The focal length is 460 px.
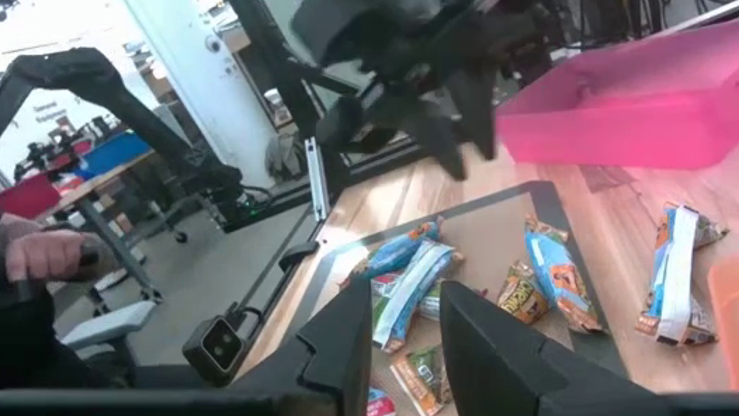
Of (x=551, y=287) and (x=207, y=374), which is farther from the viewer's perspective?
(x=207, y=374)

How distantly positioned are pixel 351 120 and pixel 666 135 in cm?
28.1

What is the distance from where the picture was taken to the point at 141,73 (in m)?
3.603

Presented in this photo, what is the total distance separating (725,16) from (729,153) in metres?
0.414

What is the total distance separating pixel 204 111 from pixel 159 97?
1.648ft

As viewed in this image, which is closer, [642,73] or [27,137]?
[642,73]

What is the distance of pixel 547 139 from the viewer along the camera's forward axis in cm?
51.8

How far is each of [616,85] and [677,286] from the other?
1.466 ft

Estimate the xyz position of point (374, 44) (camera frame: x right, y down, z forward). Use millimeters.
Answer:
(3, -103, 289)

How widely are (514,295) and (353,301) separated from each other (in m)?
0.270

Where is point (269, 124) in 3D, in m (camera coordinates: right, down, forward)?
(-0.810, -0.671, 3.682)

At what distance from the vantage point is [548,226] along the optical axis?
393 mm

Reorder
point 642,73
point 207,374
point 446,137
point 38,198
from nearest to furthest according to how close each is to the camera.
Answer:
1. point 446,137
2. point 207,374
3. point 642,73
4. point 38,198

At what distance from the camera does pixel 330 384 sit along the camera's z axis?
60mm

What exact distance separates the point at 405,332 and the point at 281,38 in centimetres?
52.7

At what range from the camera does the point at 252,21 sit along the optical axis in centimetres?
69.7

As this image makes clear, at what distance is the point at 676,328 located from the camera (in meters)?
0.258

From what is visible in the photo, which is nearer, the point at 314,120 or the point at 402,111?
the point at 402,111

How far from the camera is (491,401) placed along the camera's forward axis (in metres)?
0.074

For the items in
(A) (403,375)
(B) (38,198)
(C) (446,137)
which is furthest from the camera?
(B) (38,198)

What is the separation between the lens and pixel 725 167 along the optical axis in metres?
0.387

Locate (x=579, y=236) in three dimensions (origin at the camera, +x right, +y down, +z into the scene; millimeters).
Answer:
(181, 25, 396)

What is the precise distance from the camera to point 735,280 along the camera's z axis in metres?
0.214
